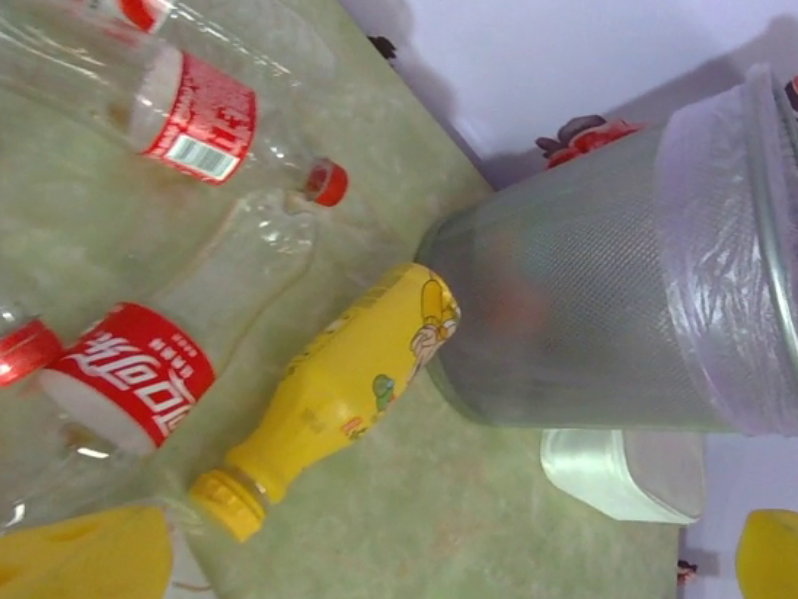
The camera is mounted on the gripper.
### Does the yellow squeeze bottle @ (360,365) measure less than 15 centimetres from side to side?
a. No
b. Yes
b

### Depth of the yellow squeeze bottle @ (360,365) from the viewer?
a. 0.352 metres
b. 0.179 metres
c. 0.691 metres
a

